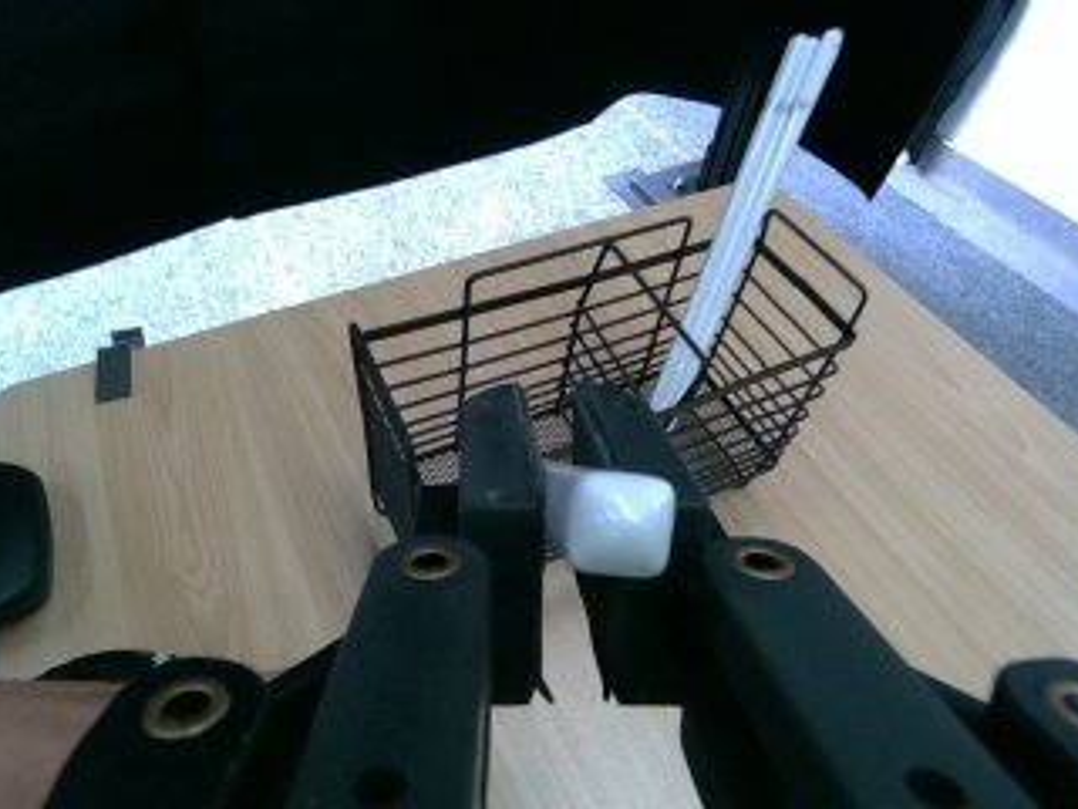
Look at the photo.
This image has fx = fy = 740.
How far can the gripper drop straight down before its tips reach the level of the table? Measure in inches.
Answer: About 9.9 in.
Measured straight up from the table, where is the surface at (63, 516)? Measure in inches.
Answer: About 0.0 in.
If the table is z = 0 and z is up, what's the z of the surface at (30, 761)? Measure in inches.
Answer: About 3.5 in.
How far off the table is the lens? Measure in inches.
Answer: About 13.5 in.
